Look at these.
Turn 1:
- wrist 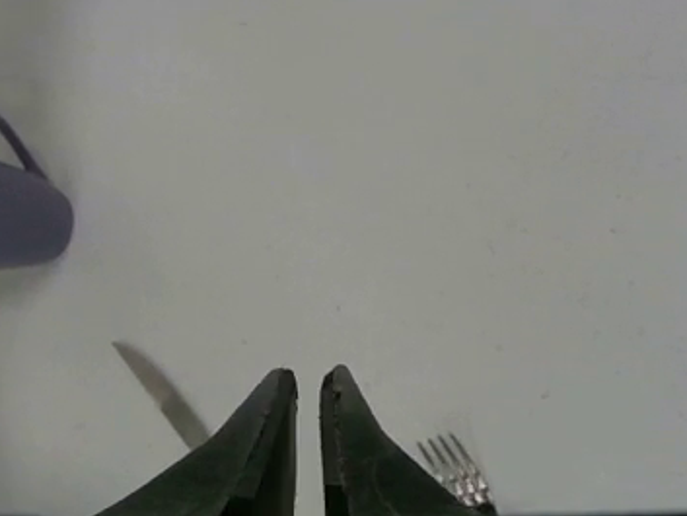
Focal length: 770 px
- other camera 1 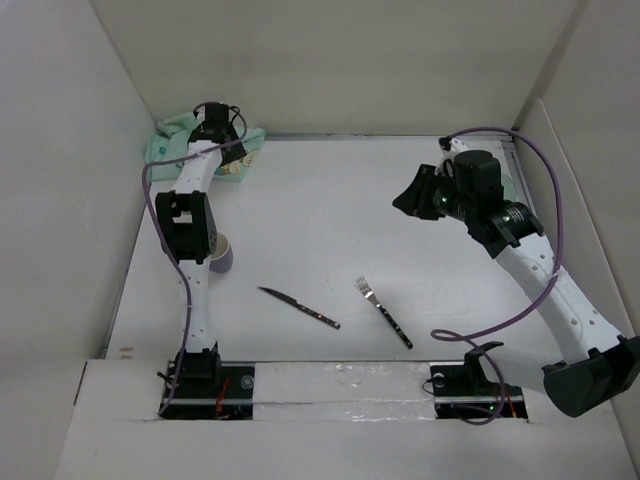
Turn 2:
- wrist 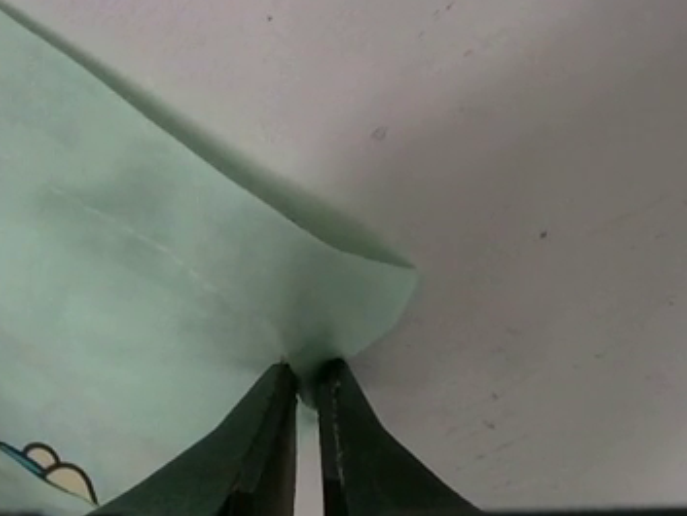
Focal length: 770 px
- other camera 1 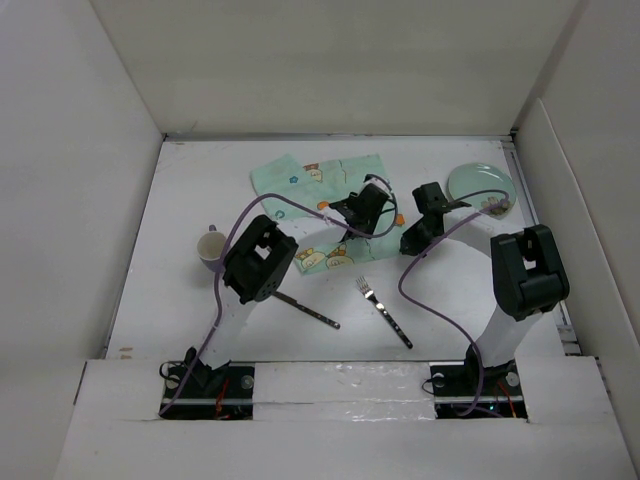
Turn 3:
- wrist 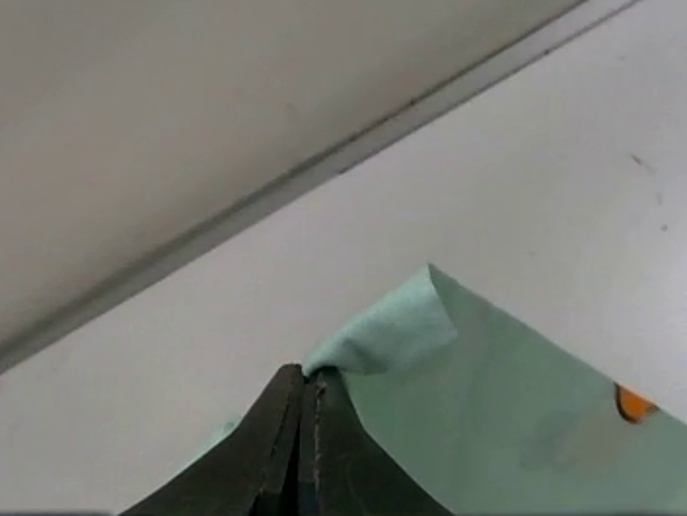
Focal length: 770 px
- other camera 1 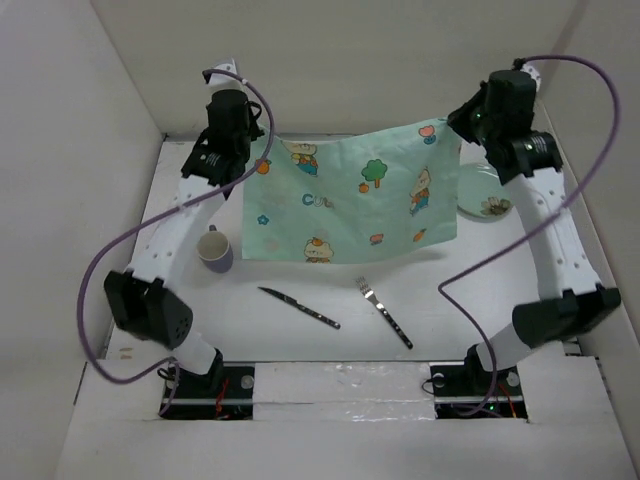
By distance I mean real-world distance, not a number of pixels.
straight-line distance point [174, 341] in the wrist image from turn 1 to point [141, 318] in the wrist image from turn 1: 36 millimetres
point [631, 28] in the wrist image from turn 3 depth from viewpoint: 563 millimetres
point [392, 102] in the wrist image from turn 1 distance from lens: 457 millimetres
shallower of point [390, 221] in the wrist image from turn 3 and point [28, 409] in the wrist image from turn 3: point [390, 221] in the wrist image from turn 3
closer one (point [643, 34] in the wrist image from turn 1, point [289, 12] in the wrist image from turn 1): point [643, 34] in the wrist image from turn 1
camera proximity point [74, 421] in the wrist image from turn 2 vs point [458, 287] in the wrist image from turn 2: point [458, 287] in the wrist image from turn 2
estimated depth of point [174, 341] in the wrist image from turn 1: 525 millimetres
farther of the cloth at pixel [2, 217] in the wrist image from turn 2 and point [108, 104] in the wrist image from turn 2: the cloth at pixel [2, 217] in the wrist image from turn 2
